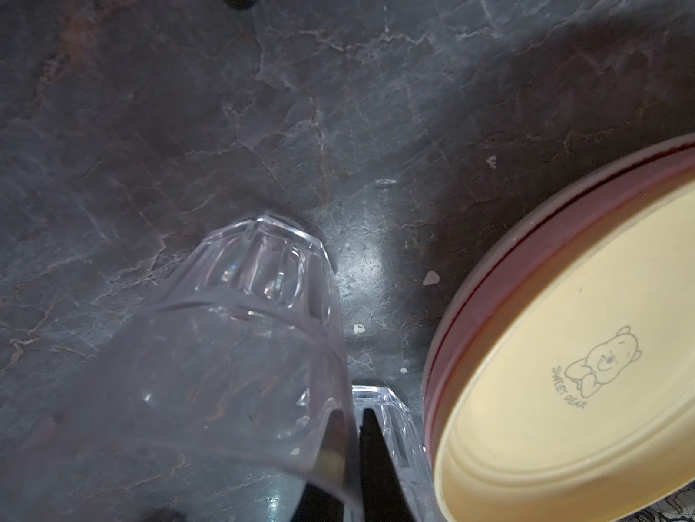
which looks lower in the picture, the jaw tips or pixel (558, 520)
pixel (558, 520)
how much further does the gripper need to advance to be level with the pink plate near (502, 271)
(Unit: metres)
0.024 metres
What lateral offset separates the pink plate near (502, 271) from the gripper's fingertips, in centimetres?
5.1 centimetres right
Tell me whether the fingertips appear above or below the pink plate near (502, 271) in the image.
below
